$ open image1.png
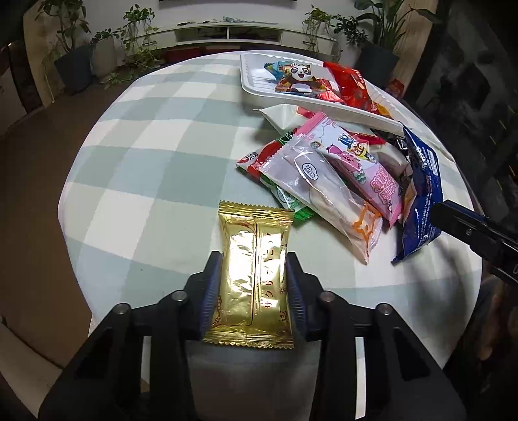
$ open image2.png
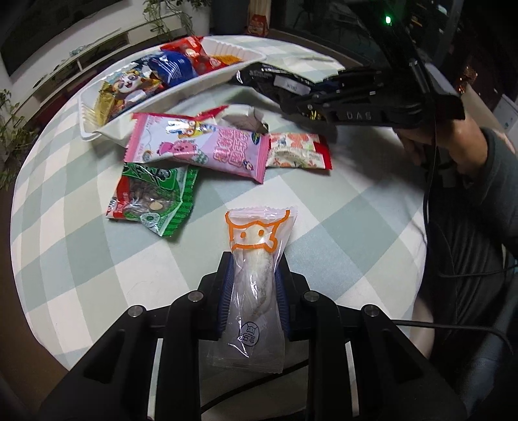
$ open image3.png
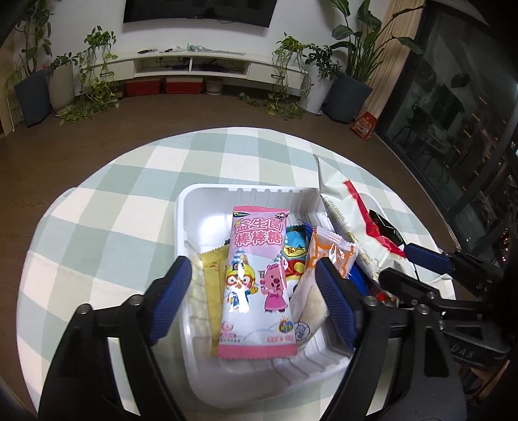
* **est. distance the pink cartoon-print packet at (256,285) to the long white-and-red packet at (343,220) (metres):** 0.10
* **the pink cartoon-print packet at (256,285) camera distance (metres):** 0.13
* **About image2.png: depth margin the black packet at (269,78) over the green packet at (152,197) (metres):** 0.03
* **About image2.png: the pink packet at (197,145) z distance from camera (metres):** 0.15
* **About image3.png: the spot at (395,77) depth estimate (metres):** 1.49
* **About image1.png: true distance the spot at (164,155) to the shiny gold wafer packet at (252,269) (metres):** 0.13
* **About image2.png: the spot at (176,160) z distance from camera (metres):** 0.15
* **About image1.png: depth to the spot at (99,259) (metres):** 0.11
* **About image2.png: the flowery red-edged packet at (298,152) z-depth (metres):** 0.17
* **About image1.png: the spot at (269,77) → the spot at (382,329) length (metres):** 0.35
